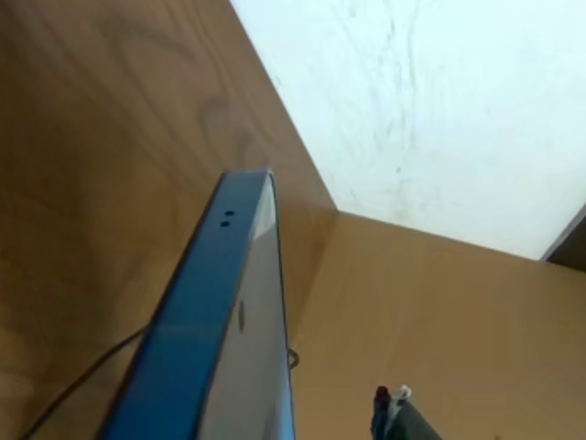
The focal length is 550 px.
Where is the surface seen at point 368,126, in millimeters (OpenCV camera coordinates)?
(87, -106, 625)

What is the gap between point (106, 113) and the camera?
36.2 cm

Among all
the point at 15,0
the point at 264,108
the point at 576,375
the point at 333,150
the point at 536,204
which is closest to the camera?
the point at 15,0

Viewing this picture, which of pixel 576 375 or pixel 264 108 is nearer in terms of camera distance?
pixel 264 108

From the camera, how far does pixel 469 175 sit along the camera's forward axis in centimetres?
65.7

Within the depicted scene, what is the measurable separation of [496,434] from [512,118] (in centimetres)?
51.7

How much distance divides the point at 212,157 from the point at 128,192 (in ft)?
0.39

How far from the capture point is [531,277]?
84.2cm

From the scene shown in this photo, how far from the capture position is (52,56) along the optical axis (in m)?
0.31

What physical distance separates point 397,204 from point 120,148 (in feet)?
1.76

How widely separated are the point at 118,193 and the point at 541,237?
0.62 metres

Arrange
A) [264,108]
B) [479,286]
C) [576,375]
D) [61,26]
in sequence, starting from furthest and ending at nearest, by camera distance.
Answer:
[479,286]
[576,375]
[264,108]
[61,26]

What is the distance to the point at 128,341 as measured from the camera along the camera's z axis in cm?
45.8

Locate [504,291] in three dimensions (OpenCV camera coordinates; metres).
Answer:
(0.334, 0.113, 0.848)

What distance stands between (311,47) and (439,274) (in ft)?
1.67

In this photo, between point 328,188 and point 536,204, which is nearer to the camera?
point 536,204

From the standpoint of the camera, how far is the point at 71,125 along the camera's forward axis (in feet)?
1.10

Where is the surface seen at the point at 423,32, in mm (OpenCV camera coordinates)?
(102, -145, 425)

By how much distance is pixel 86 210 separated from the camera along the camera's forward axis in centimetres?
36.9

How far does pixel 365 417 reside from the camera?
33.78 inches

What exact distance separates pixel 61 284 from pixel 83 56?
5.81 inches

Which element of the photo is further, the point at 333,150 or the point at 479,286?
the point at 479,286

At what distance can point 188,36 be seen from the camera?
42.6cm
